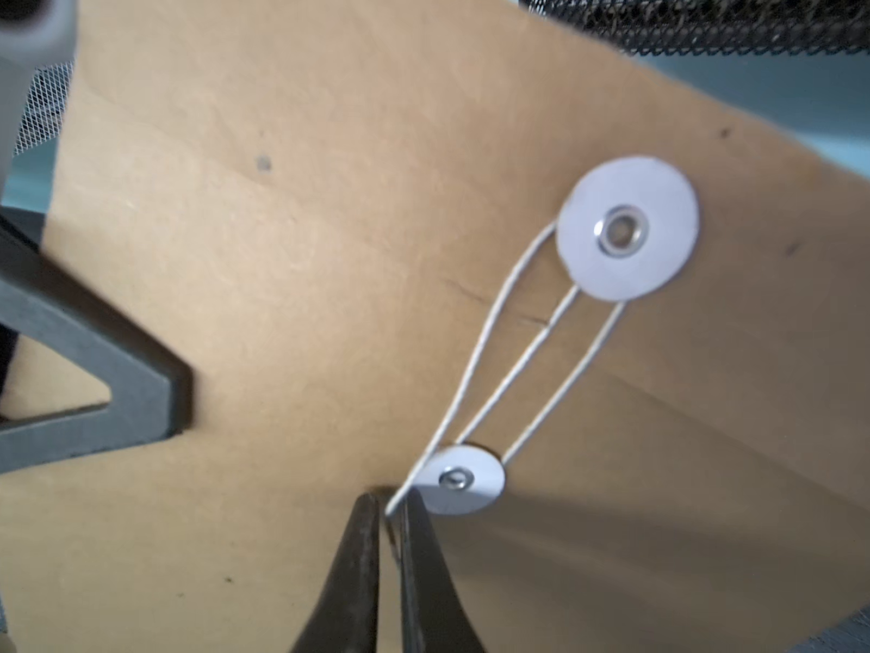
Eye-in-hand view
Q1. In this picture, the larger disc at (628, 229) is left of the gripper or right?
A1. right

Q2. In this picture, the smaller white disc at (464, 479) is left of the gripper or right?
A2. right

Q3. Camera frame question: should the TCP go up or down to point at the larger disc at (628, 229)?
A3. up

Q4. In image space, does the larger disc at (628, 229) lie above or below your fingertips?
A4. above

